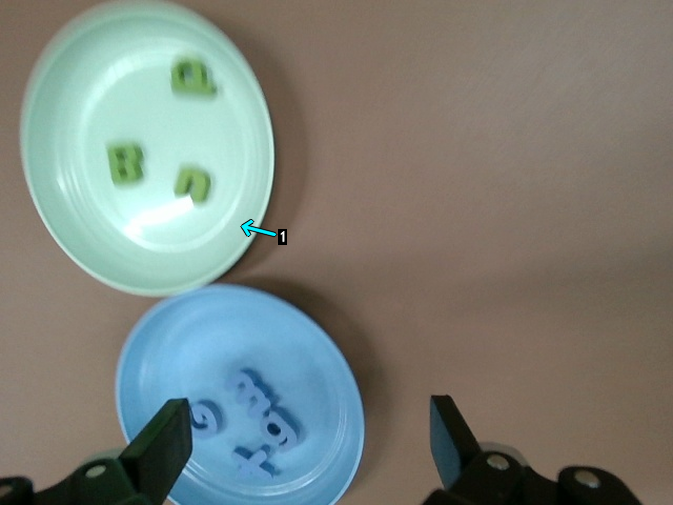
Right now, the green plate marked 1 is 155 mm from the gripper tips.
